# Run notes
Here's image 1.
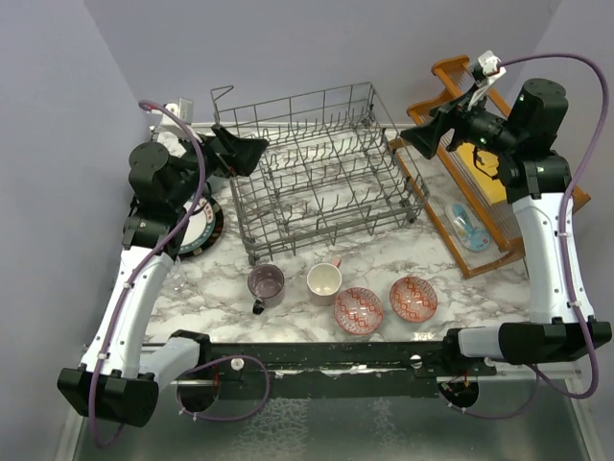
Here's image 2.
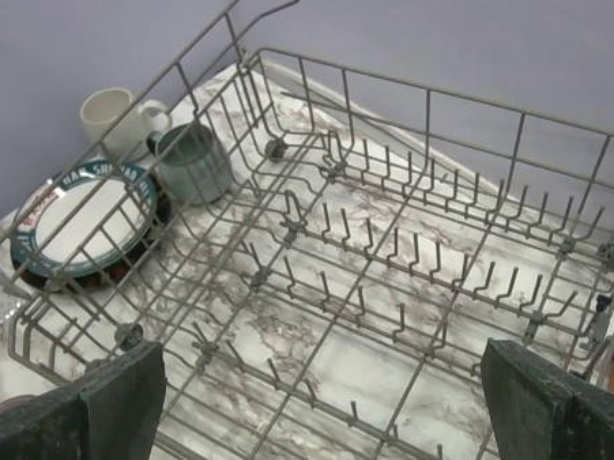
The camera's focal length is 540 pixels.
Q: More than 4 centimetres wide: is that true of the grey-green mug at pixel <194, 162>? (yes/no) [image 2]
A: Yes
